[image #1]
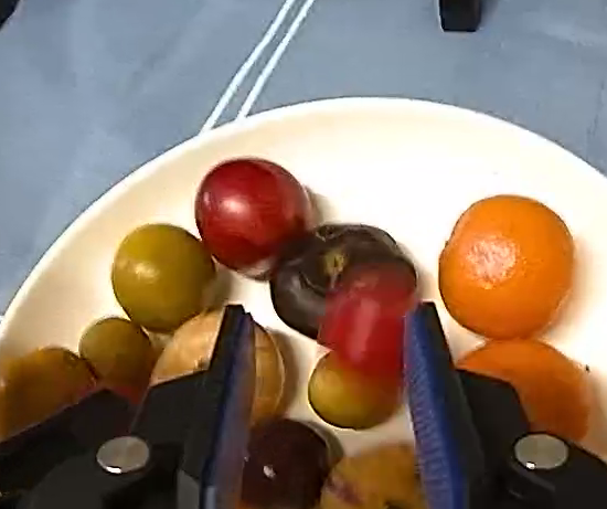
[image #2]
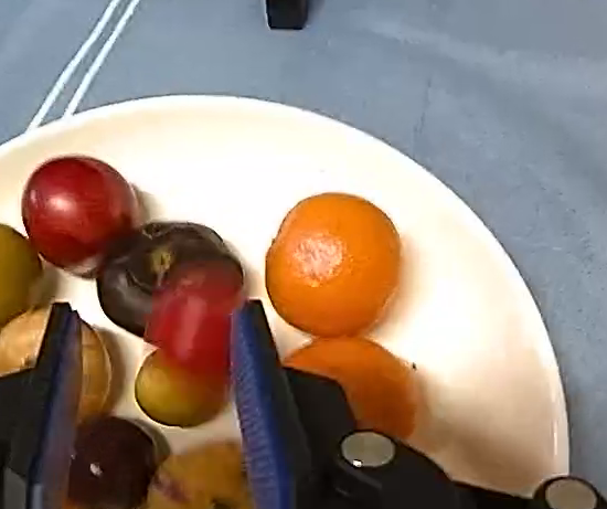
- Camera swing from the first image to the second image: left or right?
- right
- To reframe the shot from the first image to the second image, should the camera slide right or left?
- right
